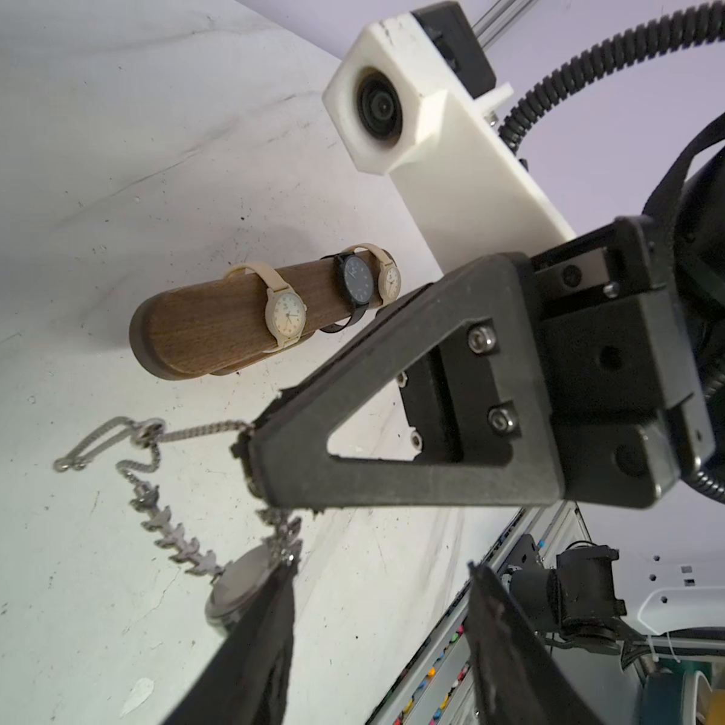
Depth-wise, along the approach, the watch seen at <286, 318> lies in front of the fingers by 20 centimeters.
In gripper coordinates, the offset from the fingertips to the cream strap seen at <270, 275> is 8 centimeters left, 1 centimeter up and 21 centimeters forward.
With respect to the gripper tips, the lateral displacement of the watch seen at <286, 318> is 7 centimeters left.
